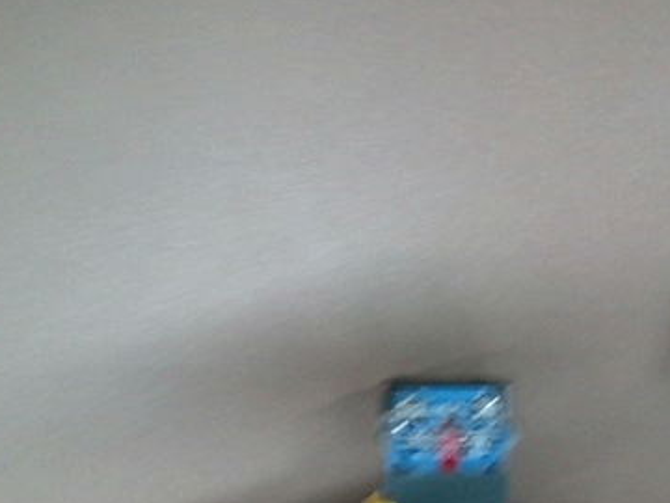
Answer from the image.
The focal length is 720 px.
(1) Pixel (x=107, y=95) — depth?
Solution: Approx. 227 millimeters.
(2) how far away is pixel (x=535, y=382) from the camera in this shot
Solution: Approx. 224 millimeters.
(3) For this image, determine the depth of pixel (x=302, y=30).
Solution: Approx. 229 millimeters.
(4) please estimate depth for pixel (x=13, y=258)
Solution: Approx. 223 millimeters.
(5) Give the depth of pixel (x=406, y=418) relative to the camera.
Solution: Approx. 196 millimeters.
